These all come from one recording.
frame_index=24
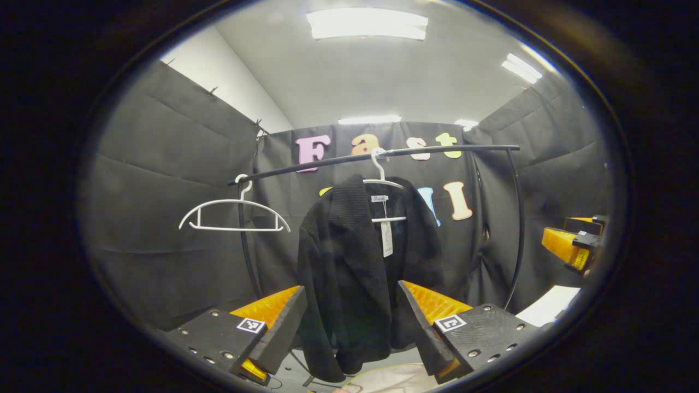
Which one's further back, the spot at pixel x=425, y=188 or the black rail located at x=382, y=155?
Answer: The spot at pixel x=425, y=188, it's more distant.
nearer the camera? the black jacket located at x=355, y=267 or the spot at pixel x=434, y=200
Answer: Closer: the black jacket located at x=355, y=267
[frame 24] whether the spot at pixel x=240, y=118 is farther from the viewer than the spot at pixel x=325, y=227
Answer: yep
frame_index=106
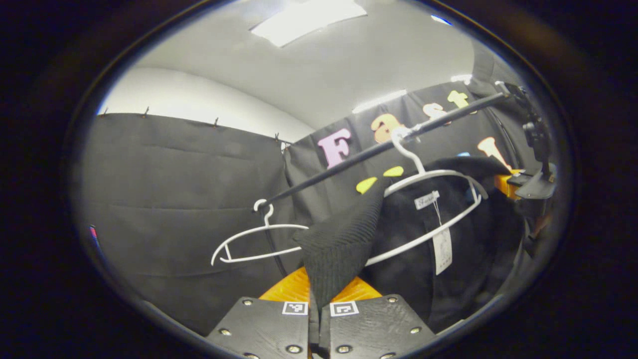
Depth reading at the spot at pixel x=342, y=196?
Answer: Its depth is about 41.5 inches.
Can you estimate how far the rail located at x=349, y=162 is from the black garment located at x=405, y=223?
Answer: Just about 6.3 inches.
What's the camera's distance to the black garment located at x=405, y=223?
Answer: I'd say 8.3 inches.
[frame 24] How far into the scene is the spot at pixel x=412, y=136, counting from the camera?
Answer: I'd say 46.8 inches.
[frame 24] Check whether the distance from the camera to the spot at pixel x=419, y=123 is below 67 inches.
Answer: yep
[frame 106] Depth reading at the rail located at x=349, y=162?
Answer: Maybe 11.6 inches.
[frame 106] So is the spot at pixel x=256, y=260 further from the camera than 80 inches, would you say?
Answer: nope
